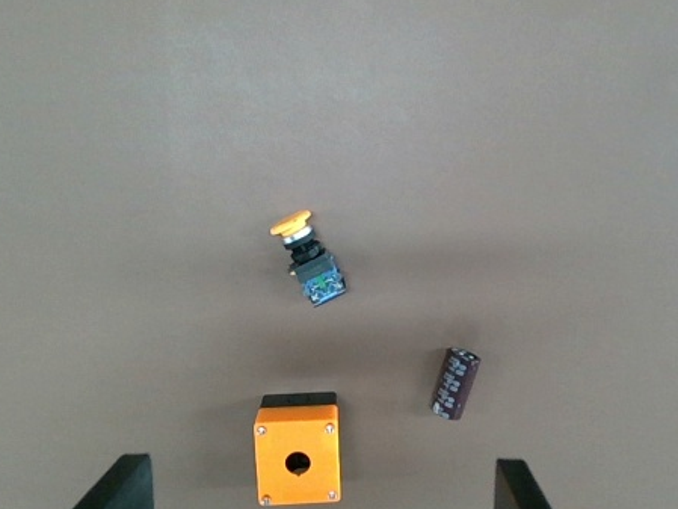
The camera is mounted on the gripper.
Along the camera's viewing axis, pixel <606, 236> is 539mm out.
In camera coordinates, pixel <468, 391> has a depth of 538mm.
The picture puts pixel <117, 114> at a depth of 517mm.
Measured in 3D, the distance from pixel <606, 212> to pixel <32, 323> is 541mm.
